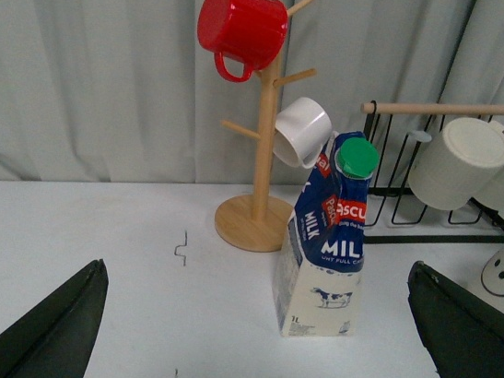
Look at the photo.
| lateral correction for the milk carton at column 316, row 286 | Right |
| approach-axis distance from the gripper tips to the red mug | 11.5 inches |
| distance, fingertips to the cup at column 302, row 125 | 15.0 inches |
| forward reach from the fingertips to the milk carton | 6.1 inches |
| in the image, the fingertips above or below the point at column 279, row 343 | Above |
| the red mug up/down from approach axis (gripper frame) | 1.2 inches up |
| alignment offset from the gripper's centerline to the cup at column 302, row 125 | 3.8 inches right, then 3.7 inches down |
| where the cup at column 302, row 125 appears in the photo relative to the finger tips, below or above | Above |
